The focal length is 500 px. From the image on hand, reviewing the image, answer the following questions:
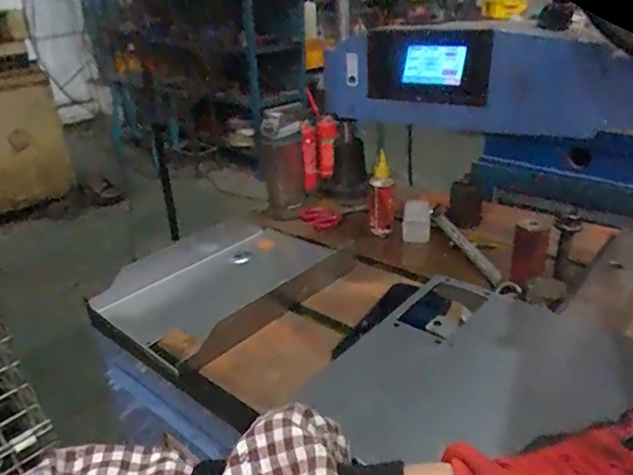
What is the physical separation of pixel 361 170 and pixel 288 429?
0.77m

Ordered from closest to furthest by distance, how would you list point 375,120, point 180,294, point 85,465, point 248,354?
1. point 85,465
2. point 248,354
3. point 180,294
4. point 375,120

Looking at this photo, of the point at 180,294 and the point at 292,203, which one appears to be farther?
the point at 292,203

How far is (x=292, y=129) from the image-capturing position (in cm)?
87.3

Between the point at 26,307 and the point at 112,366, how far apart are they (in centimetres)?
29.1

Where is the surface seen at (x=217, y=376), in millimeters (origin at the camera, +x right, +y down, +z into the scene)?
(-113, 158, 567)

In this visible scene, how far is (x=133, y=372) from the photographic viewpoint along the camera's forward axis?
2.214 ft

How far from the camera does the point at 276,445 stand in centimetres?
21.8

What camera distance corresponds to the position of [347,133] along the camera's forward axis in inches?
36.74

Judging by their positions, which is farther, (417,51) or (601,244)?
(417,51)

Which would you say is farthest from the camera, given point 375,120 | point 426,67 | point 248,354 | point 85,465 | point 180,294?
point 375,120

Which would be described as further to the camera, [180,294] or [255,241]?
[255,241]

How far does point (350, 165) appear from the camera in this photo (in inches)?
37.30

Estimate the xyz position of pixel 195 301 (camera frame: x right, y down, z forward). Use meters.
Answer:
(-0.175, 0.093, 0.718)

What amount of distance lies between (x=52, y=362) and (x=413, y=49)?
825 mm

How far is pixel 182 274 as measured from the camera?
72.7cm

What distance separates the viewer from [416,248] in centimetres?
76.7

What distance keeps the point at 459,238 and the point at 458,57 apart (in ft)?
0.91

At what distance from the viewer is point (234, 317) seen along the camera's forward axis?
0.54 meters

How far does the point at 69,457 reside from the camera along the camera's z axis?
234mm

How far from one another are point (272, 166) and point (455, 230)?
329 mm

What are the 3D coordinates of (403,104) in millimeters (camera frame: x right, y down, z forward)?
(150, -229, 857)

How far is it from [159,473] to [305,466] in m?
0.07
